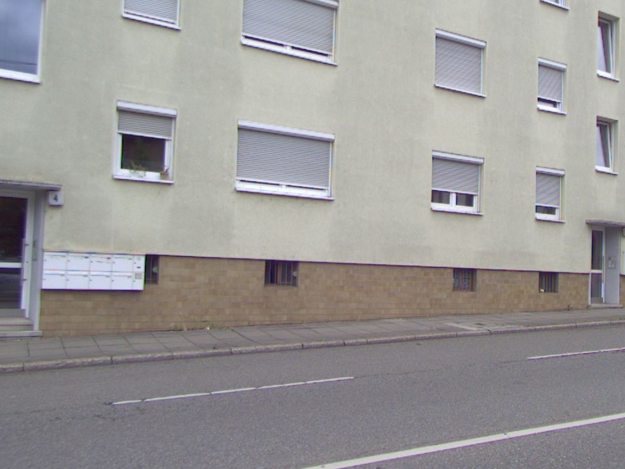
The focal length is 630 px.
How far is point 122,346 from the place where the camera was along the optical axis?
406 inches

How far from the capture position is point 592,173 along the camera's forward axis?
691 inches

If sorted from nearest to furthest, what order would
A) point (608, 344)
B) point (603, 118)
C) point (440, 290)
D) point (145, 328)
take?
point (608, 344) < point (145, 328) < point (440, 290) < point (603, 118)

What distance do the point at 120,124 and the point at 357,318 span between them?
20.3 ft

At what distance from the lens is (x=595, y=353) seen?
29.7 ft

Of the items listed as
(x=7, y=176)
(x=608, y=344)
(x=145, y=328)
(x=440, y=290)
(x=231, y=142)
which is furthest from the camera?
(x=440, y=290)

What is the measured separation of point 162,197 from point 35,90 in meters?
2.78

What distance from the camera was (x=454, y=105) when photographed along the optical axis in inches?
608

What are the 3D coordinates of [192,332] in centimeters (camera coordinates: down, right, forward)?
(174, -219, 1178)

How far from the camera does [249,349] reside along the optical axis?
1048 centimetres

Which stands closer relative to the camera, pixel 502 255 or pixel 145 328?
pixel 145 328

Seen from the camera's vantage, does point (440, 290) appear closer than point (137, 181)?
No

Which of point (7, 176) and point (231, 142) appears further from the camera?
point (231, 142)

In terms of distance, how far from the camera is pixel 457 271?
615 inches

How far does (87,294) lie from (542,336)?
8360mm

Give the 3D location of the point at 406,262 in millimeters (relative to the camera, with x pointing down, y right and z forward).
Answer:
(640, 2239, 14773)

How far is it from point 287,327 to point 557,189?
9191 mm

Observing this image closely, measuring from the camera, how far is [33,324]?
11295 mm

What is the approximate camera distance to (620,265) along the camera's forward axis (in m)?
17.9

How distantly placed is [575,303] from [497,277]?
303 cm

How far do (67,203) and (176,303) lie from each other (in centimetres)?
264

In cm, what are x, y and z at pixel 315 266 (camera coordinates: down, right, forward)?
(67, 9, 1370)

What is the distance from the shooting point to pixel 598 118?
18244 mm
